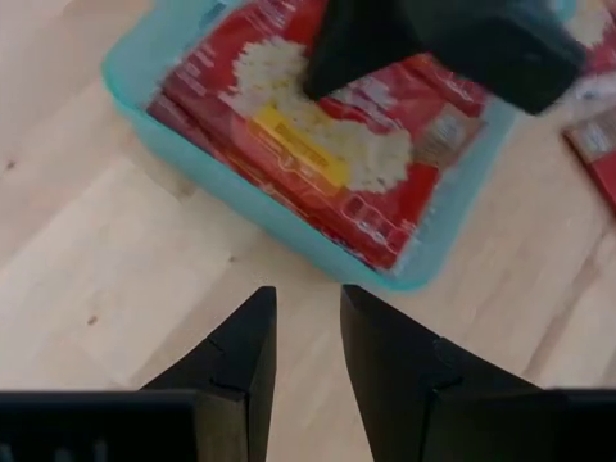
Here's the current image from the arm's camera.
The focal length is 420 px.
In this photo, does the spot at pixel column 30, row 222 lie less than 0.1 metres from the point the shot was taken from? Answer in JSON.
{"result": false}
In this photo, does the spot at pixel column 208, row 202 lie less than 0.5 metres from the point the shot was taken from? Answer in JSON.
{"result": true}
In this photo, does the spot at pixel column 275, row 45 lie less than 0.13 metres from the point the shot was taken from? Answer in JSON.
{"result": false}
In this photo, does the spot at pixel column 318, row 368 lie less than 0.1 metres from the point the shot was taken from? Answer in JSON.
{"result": false}
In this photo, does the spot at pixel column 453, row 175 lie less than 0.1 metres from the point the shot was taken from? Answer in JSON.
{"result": false}
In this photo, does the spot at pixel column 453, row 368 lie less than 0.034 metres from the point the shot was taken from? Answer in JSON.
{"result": false}
